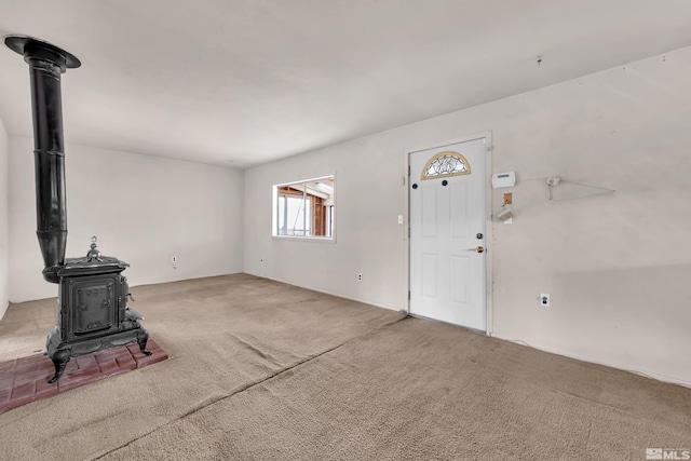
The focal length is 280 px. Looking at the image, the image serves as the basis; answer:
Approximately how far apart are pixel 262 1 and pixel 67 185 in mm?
5006

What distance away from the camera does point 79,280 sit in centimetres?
224

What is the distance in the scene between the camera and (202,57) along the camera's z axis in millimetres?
2275

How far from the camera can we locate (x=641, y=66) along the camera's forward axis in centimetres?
231

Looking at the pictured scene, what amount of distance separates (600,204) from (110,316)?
434 cm

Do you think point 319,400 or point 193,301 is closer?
point 319,400

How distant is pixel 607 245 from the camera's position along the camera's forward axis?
8.05ft

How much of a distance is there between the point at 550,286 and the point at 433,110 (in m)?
2.25

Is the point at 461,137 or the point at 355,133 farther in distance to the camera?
the point at 355,133

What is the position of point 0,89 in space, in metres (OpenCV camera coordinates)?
(-3.35, -1.37, 2.73)

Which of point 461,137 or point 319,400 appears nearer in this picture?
point 319,400

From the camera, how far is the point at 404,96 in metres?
2.94

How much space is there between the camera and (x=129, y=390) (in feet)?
6.70

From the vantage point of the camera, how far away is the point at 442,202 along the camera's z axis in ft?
11.5

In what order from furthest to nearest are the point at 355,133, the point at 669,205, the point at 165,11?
the point at 355,133
the point at 669,205
the point at 165,11

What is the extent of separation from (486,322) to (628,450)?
158cm

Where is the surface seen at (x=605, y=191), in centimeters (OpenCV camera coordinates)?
(227, -34, 246)

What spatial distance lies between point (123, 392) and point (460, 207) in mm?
3525

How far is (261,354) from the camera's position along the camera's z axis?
8.61 ft

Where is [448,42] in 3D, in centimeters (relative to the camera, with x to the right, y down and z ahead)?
(76, -138, 207)

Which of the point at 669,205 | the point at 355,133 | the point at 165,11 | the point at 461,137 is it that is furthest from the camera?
the point at 355,133

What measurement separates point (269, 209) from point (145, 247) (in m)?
2.44

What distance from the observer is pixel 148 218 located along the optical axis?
5.45 metres
